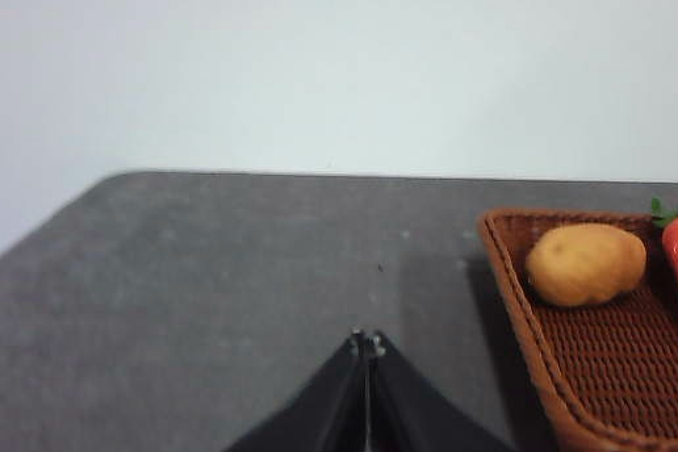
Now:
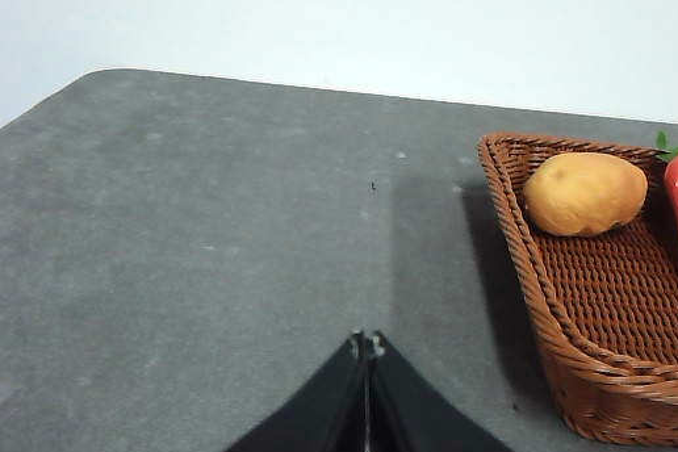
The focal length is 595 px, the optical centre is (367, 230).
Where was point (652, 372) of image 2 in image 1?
[660, 449]
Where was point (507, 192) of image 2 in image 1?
[508, 269]
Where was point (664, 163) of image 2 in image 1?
[660, 229]
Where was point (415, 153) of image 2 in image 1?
[419, 231]
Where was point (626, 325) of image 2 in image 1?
[637, 395]
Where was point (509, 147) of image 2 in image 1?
[508, 223]
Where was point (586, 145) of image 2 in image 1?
[583, 215]
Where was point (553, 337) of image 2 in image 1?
[561, 418]
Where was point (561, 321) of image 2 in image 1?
[567, 401]
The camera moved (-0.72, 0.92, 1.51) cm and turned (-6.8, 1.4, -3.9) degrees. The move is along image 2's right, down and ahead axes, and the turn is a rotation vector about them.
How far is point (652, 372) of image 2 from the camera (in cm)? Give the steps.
In image 1: (660, 449)
Lens distortion: small
With the camera's turn undone = (660, 449) rotated by (6.8, -1.4, 3.9) degrees = (619, 388)
Shift in x = 619 - 652 = -33 px
Pixels from centre = 619 - 367 = 252 px
Depth = (focal length × move right - pixels from centre × move ahead) / shift = (595 × (-0.72) - 252 × 1.51) / (-33) = (-428.4 - 380.52) / (-33) = -808.92 / (-33) = 24.5 cm
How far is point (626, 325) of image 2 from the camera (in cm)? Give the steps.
In image 1: (637, 395)
Lens distortion: small
With the camera's turn undone = (637, 395) rotated by (6.8, -1.4, 3.9) degrees = (604, 336)
Shift in x = 604 - 626 = -22 px
Pixels from centre = 604 - 367 = 237 px
Depth = (focal length × move right - pixels from centre × move ahead) / shift = (595 × (-0.72) - 237 × 1.51) / (-22) = (-428.4 - 357.87) / (-22) = -786.27 / (-22) = 35.7 cm
